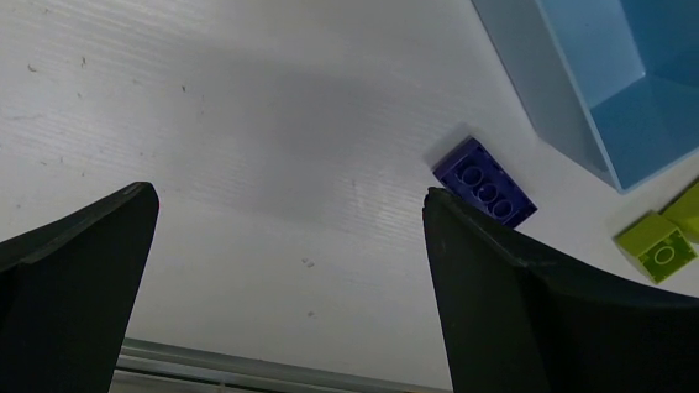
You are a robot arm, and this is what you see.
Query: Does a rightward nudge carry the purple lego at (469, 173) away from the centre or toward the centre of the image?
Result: away from the centre
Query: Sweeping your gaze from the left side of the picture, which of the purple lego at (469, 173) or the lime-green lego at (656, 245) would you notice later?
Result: the lime-green lego
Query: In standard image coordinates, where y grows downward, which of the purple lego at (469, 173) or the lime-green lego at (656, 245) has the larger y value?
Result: the lime-green lego
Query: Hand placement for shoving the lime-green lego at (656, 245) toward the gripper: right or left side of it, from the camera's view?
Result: right
